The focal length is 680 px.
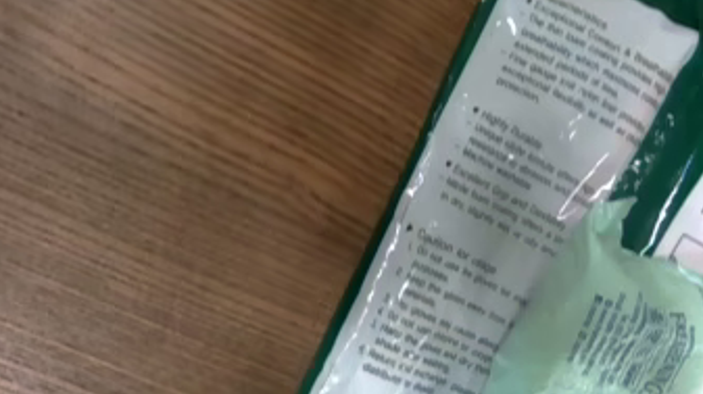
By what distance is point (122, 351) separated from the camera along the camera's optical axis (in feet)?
0.584

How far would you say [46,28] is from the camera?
171 millimetres

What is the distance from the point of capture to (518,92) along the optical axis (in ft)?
0.575

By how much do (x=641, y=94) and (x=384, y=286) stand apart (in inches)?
3.33

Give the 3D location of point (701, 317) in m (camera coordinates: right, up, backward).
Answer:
(0.078, -0.027, -0.147)

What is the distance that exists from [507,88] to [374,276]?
0.060 m

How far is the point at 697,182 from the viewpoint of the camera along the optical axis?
17.5cm

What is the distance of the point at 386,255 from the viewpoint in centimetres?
18.0

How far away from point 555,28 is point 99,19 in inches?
4.55

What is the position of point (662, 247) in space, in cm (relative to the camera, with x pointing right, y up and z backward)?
(8.3, -1.3, -17.6)

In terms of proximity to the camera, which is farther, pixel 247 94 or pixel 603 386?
pixel 247 94

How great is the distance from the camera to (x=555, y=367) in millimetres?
149

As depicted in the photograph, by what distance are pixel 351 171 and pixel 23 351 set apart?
0.096m

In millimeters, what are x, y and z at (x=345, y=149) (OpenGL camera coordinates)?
(-1, 12, -179)

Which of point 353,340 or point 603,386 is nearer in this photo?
point 603,386

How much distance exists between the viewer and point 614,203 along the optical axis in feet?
0.580

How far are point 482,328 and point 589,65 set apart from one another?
7.5cm

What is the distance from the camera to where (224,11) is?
0.571ft

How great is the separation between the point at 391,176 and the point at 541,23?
55 mm

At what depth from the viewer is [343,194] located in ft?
0.589

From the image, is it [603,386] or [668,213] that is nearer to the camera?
[603,386]
